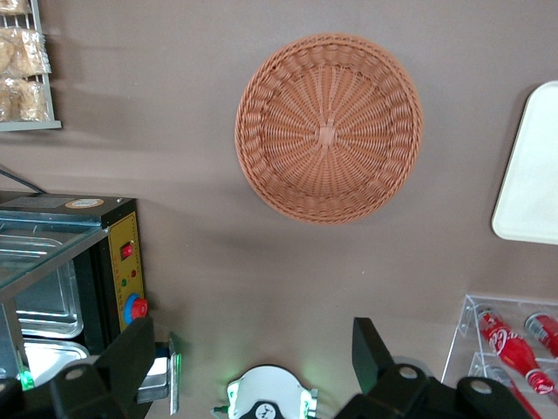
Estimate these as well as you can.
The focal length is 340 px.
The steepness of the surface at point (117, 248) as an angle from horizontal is 88 deg.
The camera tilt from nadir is 18 deg.
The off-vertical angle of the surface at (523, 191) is 89 deg.
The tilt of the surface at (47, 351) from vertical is 90 deg.
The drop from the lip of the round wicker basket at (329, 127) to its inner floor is 5 cm.
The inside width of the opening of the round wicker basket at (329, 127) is 27 cm.
